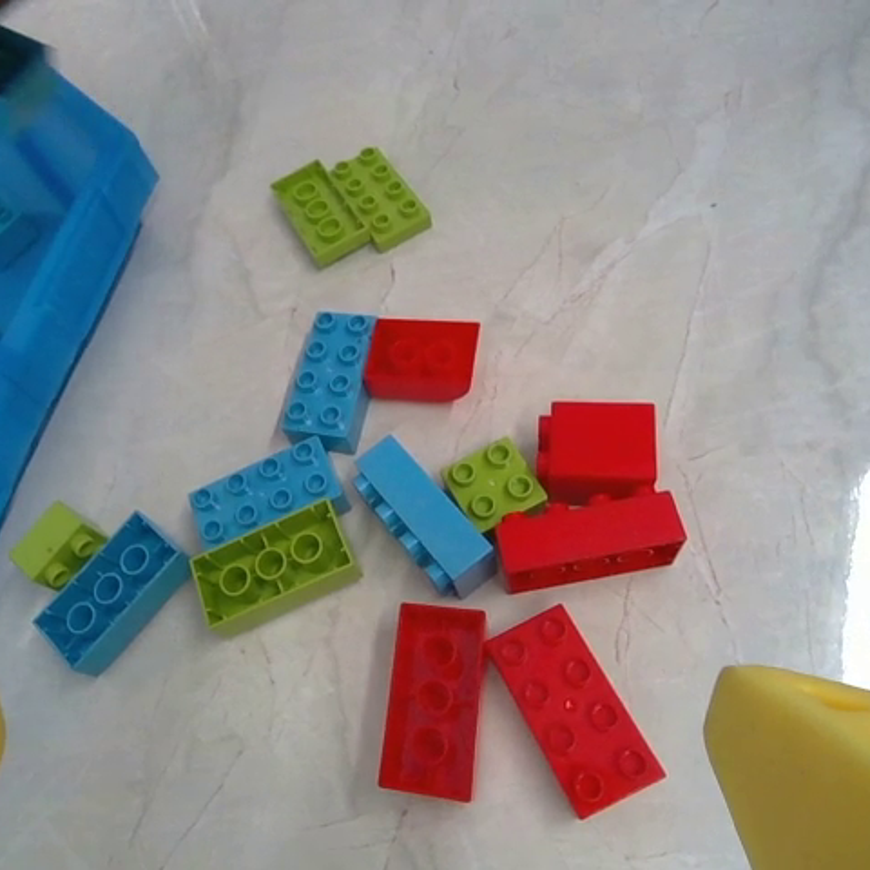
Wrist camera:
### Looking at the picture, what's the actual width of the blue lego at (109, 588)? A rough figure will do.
around 4 centimeters

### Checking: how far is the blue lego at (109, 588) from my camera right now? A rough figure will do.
around 31 centimeters

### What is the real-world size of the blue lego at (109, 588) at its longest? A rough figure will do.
around 6 centimeters

